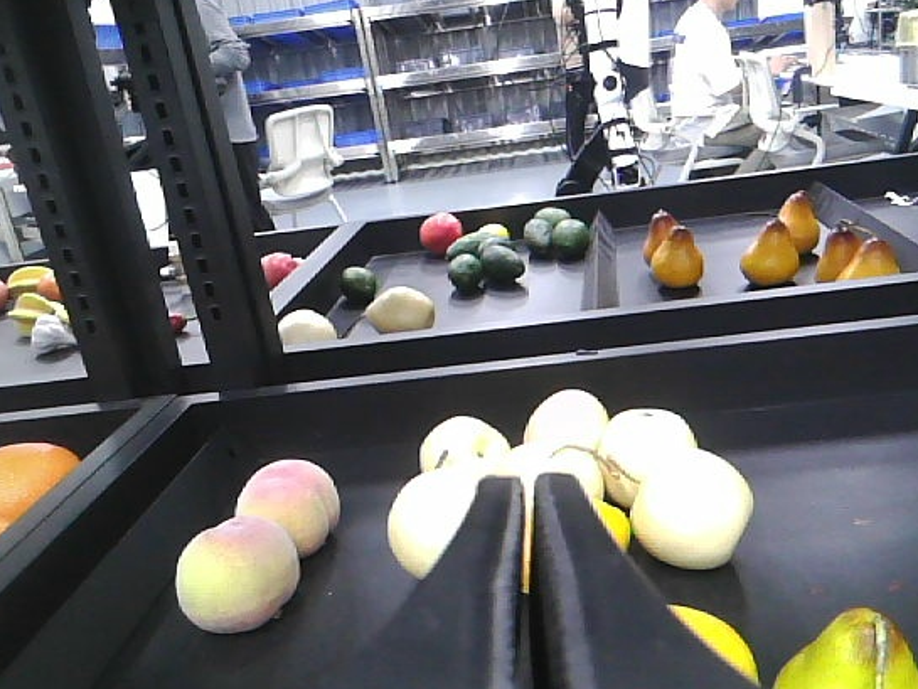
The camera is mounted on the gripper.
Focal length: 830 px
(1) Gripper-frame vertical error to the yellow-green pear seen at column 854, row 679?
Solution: down 21.7 centimeters
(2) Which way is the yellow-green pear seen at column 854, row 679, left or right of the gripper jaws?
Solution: right
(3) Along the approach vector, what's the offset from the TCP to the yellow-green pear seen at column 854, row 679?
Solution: 19.7 centimeters
